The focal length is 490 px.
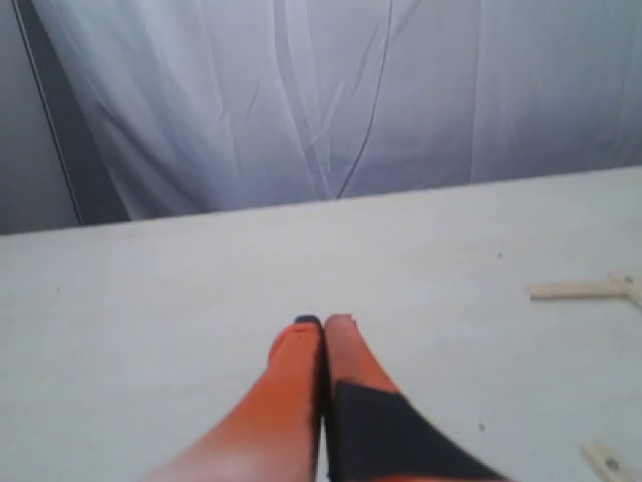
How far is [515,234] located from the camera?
59.8 centimetres

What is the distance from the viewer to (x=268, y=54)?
2.448 ft

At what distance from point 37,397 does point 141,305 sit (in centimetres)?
12.7

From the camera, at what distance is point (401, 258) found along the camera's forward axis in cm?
56.1

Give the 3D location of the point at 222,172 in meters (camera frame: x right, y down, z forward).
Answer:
(-0.166, -0.079, 0.839)

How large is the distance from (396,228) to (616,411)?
0.319 meters

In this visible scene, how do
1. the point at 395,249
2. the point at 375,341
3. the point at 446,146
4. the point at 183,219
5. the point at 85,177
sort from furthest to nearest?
the point at 85,177 → the point at 446,146 → the point at 183,219 → the point at 395,249 → the point at 375,341

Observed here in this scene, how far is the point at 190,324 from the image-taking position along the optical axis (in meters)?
0.471

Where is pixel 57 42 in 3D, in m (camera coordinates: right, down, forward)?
(-0.413, -0.277, 0.786)

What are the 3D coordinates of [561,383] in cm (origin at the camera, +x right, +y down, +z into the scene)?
(18.5, 12.6, 38.2)

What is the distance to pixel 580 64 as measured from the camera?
2.629ft

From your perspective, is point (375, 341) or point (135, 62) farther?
point (135, 62)

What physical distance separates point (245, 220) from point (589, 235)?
1.400ft

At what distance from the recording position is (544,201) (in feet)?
2.225

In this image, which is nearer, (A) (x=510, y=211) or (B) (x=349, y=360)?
(B) (x=349, y=360)

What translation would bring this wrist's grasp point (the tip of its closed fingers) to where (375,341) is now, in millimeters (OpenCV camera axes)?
(47, 76, 315)

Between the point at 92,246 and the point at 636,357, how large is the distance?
592 mm

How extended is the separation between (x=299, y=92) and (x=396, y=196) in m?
0.227

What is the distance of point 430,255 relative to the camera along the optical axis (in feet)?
1.843

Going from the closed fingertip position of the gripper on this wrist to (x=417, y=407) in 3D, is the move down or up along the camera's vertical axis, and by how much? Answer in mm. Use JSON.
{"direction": "down", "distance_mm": 108}

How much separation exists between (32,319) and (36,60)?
55.5 centimetres

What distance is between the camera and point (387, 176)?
2.816 ft

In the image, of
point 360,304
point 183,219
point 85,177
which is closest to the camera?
point 360,304

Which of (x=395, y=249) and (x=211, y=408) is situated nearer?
(x=211, y=408)

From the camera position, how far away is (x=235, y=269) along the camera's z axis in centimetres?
55.7

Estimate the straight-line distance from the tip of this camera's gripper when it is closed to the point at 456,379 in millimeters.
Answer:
306

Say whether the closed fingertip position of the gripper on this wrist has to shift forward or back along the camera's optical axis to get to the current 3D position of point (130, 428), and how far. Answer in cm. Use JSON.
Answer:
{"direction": "forward", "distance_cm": 24.6}
